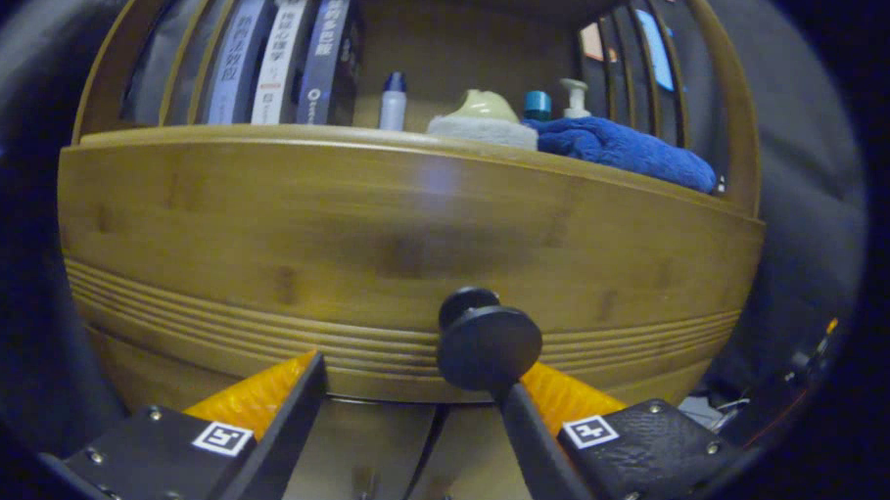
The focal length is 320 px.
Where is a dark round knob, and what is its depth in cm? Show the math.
Pixel: (474, 296)
Edge pixels: (439, 316), (491, 290)
Size in pixels = sqrt((491 - 439)^2 + (316 - 290)^2) = 58 px
Actual size ≈ 2.5 cm
Distance = focal length * actual size / size in pixels = 320 * 2.5 / 58 = 13.8 cm
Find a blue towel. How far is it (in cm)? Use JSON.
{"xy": [596, 140], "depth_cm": 18.9}
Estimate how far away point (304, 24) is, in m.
0.29
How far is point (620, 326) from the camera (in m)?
0.15
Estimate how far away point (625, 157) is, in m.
0.18
